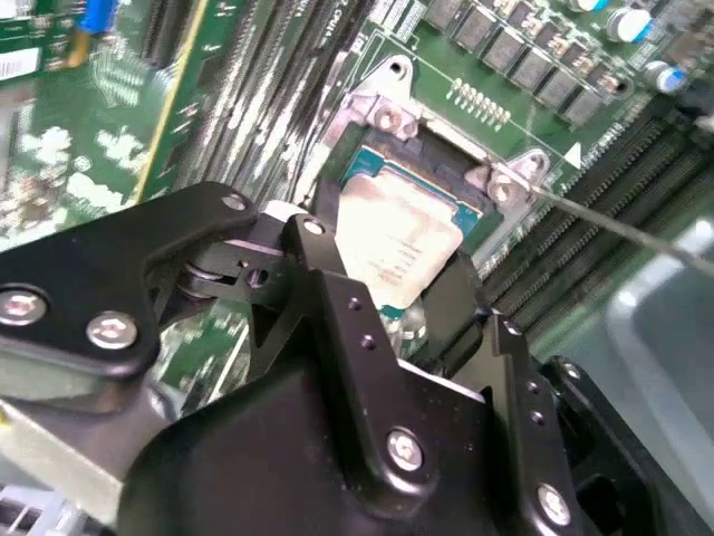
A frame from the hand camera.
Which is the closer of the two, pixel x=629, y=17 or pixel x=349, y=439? Going with pixel x=349, y=439.
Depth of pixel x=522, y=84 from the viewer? Pixel x=522, y=84 sits about 13.2 cm away.
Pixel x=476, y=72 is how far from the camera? Somewhere near 13.6 cm.
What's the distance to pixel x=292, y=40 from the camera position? I'd say 13.4 cm.
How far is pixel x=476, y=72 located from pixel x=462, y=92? They're about 0.7 cm apart.
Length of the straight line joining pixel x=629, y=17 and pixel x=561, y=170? 4.7 cm or so.
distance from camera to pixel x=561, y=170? The depth is 15.1 cm.
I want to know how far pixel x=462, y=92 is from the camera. 14.0 cm.
